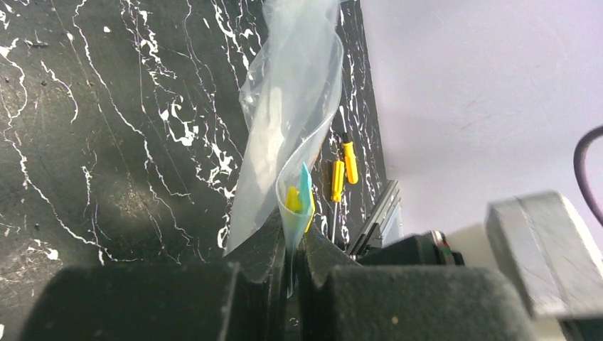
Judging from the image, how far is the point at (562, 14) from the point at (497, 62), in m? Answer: Close to 0.116 m.
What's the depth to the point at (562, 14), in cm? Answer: Close to 54.1 cm.
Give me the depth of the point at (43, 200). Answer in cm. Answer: That's 19.3 cm.
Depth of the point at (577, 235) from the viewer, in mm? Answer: Somewhere near 103 mm.
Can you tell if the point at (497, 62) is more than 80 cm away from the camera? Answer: no
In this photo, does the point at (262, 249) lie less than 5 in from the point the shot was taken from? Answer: yes
